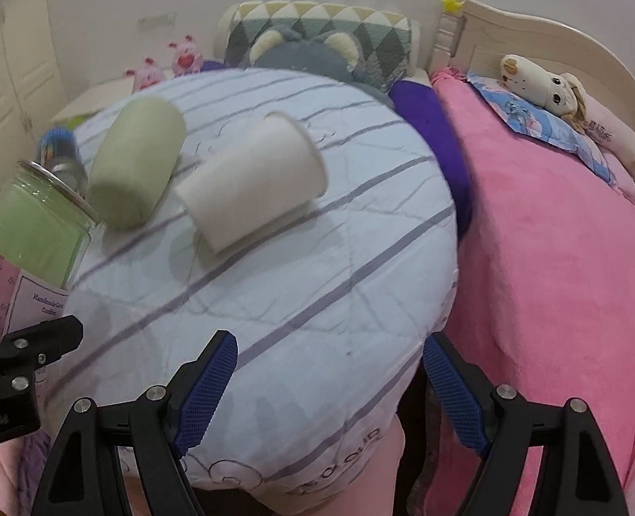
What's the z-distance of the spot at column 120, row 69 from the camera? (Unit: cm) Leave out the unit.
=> 103.4
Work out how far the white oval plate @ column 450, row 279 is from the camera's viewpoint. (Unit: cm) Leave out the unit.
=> Not in view
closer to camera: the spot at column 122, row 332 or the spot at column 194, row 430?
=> spot at column 194, row 430
